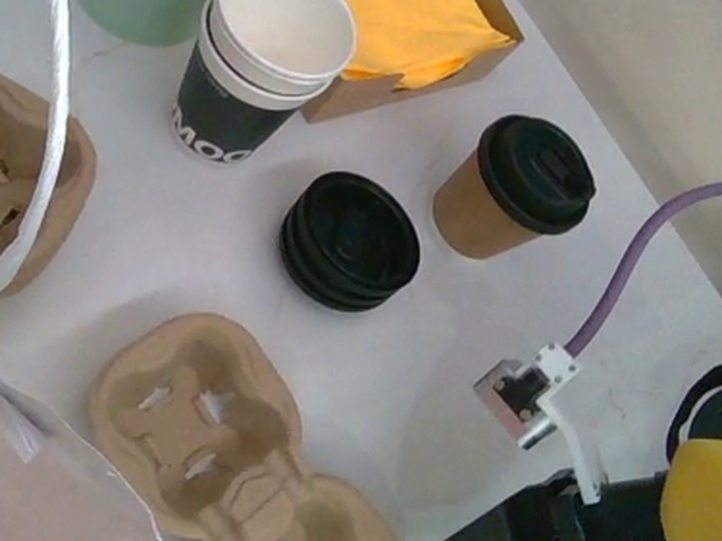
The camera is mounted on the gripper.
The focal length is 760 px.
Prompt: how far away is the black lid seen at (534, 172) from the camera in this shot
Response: Close to 19.5 in.

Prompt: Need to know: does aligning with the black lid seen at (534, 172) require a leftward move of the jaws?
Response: Nope

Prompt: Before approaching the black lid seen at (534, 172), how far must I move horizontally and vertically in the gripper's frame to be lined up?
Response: It's 6.6 in right and 5.0 in down.

